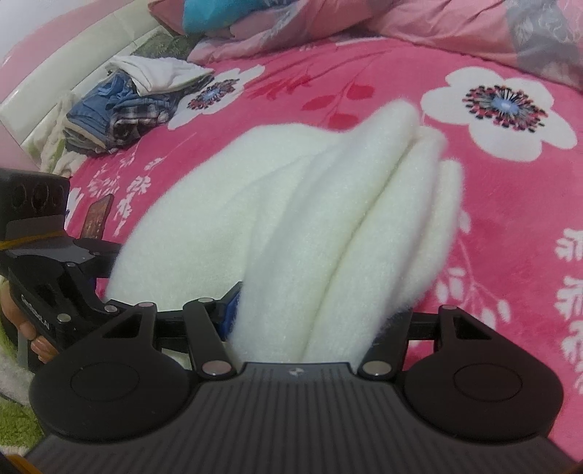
<question>The surface at <94, 89> and the surface at <421, 84>: distance? [centimetres] Digits only.</question>
<answer>87.4</answer>
<question>Which is at a greater distance from the camera, the surface at <103, 151> or the surface at <421, 84>?</question>
<answer>surface at <103, 151></answer>
<question>Depth reading at the surface at <379, 83>? [centimetres] Digits only.</question>
<answer>38.9</answer>
<question>What depth would a depth sensor at the camera report for the surface at <514, 104>? [centimetres] Digits only.</question>
<answer>27.2</answer>
<question>The surface at <94, 89> — depth? [centimetres] Digits only.</question>
<answer>58.0</answer>
